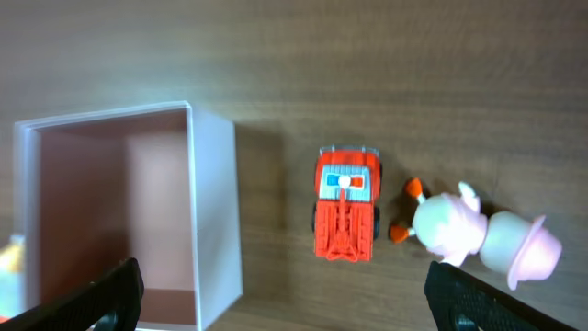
Right now, the red toy fire truck at (347,175) is 6 in from the gripper tips.
The distance separating the pale pink plush toy at (517,246) from the fingertips is 9 in.
